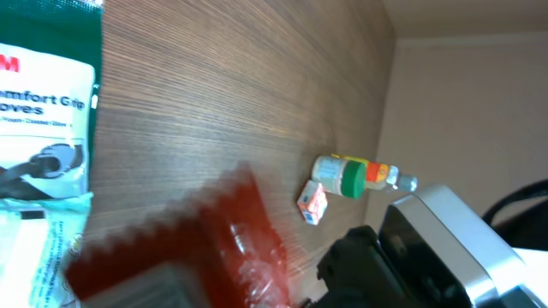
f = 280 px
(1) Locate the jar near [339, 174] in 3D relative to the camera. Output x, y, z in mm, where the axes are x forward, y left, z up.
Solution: (476, -111, -33)
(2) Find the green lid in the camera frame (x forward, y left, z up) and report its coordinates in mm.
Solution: (467, -132, -48)
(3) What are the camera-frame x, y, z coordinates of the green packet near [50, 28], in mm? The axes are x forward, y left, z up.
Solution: (160, 131, 74)
